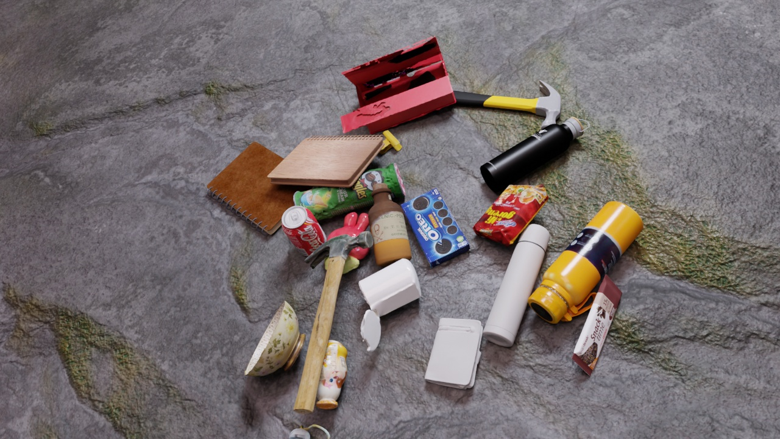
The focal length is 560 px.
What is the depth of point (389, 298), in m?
0.935
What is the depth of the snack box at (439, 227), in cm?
108.1
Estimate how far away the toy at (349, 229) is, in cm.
109.6
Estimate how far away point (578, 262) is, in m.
0.905
